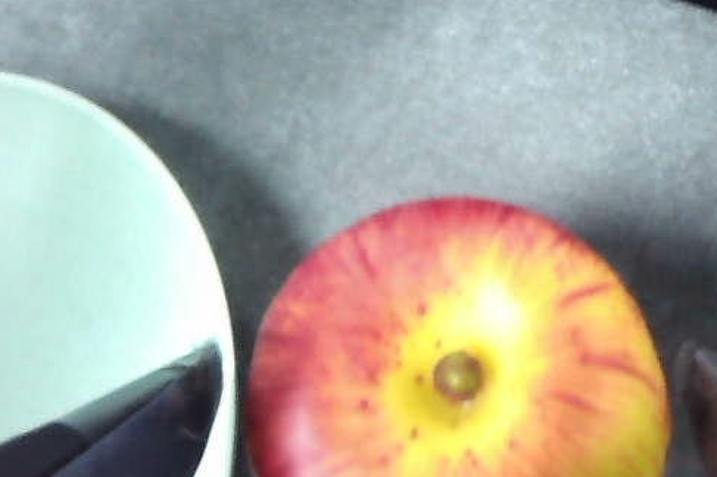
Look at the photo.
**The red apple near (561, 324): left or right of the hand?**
Right, judging by the image.

